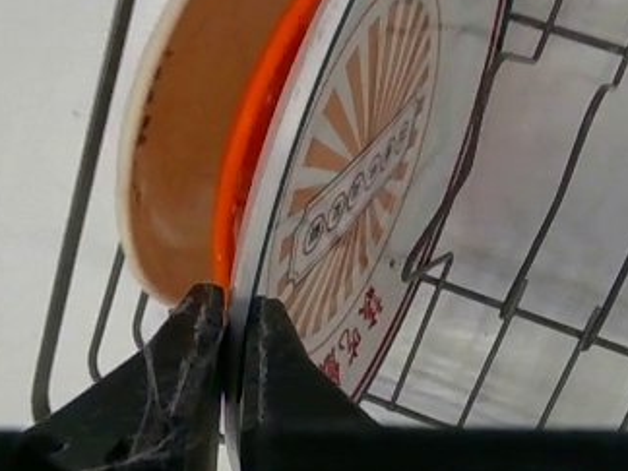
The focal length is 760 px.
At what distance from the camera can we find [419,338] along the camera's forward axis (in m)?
0.349

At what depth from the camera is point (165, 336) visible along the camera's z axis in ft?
0.378

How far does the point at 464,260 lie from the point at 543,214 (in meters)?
0.038

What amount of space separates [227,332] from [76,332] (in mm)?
285

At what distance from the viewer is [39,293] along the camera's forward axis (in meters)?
0.381

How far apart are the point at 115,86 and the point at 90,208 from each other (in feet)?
0.200

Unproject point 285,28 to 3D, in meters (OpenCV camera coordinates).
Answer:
(-0.007, -0.052, 0.191)

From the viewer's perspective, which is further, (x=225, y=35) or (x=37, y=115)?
(x=37, y=115)

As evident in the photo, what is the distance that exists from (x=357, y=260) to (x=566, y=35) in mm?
153

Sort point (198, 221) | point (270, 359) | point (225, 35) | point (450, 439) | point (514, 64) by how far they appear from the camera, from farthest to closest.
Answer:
point (514, 64)
point (198, 221)
point (225, 35)
point (270, 359)
point (450, 439)

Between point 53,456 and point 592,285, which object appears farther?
point 592,285

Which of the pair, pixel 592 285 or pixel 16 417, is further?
pixel 16 417

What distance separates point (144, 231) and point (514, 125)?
0.168 m

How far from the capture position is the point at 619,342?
33.6 centimetres

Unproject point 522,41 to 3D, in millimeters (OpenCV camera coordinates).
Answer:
(83, -78, 308)

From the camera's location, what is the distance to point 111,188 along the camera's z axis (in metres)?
0.359

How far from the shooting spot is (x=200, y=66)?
0.216m

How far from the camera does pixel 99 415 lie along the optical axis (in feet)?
0.274

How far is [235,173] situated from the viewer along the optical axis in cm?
18.2

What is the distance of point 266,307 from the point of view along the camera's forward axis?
0.132 meters

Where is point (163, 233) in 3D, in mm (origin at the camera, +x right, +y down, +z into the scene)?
(-46, -1, 232)

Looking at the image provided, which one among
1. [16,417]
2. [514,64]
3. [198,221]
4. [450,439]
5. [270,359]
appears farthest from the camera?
[16,417]

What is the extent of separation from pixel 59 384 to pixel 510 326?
0.753 ft
